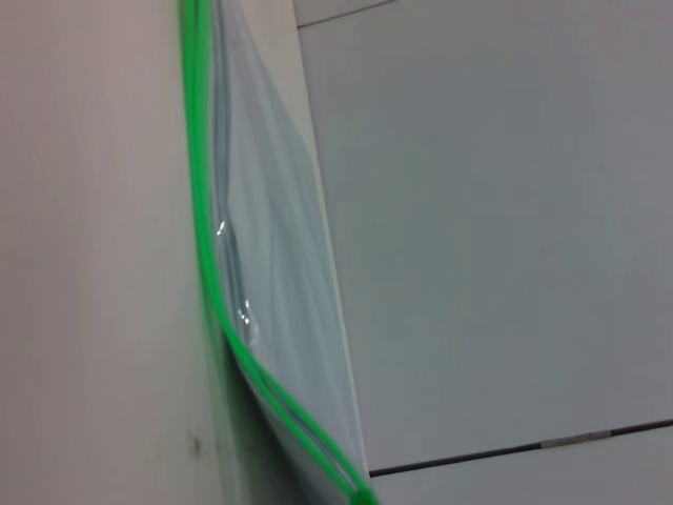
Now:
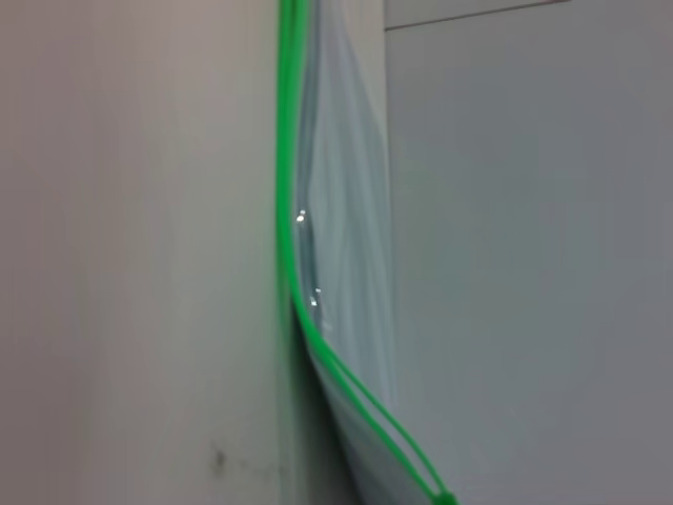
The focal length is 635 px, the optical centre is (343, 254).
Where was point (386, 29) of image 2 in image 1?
[299, 27]
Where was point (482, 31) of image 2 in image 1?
[388, 21]
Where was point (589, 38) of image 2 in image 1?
[487, 18]
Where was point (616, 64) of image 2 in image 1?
[514, 40]
